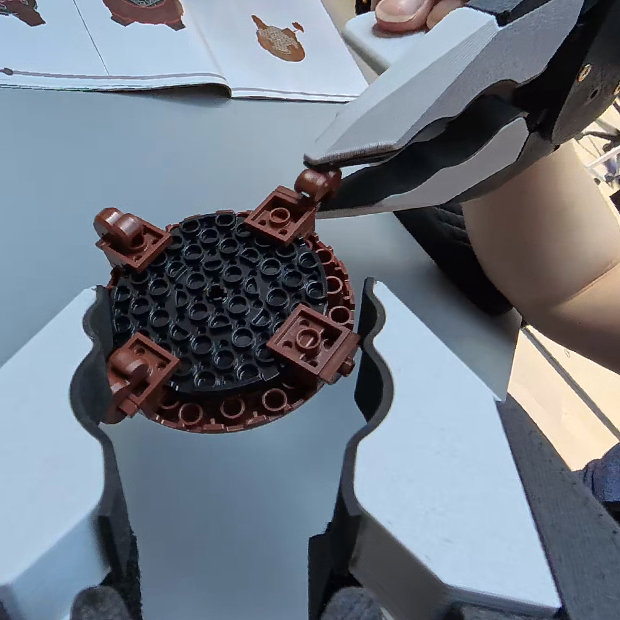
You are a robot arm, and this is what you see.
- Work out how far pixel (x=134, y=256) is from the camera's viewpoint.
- 144mm.
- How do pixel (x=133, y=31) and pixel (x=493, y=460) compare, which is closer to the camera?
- Pixel (x=493, y=460).
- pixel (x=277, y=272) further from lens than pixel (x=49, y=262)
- No.
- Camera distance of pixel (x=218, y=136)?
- 333mm.
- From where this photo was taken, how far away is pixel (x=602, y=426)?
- 2422mm.
